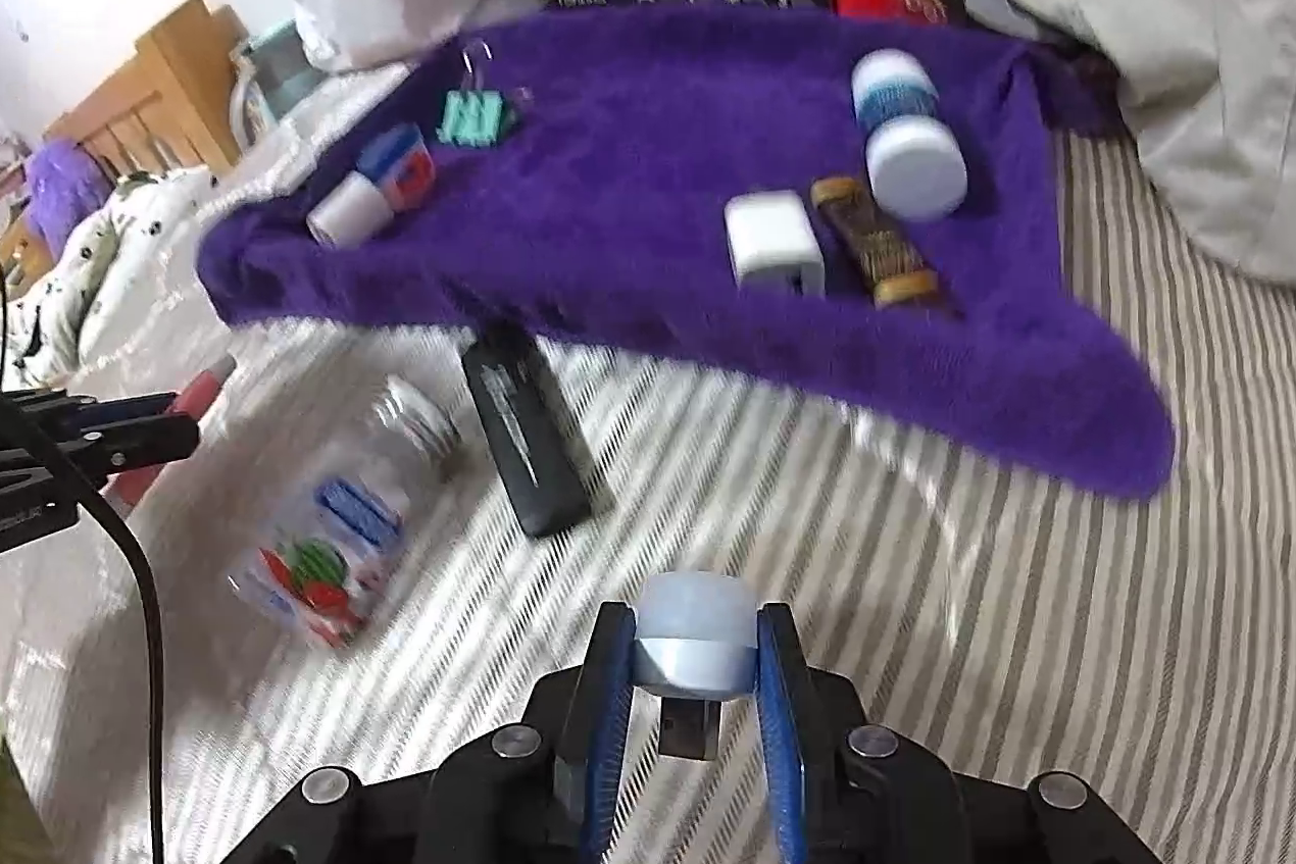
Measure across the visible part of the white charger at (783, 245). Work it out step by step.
Actual span ~ 2.7 cm
Edge pixels: (728, 252), (817, 241)
Span in pixels = sqrt((817 - 728)**2 + (252 - 241)**2) = 90 px
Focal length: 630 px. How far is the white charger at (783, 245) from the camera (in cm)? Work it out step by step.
Distance from the camera = focal length * actual span / span in pixels = 630 * 2.7 / 90 = 18.9 cm
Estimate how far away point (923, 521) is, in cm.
16.2
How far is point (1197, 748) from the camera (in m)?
0.116
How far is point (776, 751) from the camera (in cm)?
8.5
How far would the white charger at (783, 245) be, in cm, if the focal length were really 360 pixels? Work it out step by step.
Distance from the camera = focal length * actual span / span in pixels = 360 * 2.7 / 90 = 10.8 cm
